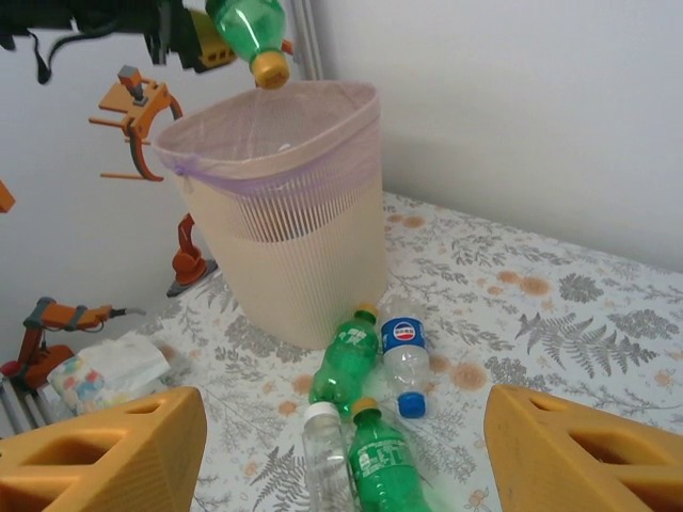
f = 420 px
The green bottle at pixel 248,24 is less than 20 centimeters from camera, true? Reply YES or NO. NO
Depth reading at the spot at pixel 644,178? In cm, please. 61 centimeters
From this vantage point, how far off is the spot at pixel 311,473? In cm, please. 43 centimeters
camera to the spot at pixel 104,345 distance pls
In cm, please. 61 centimeters
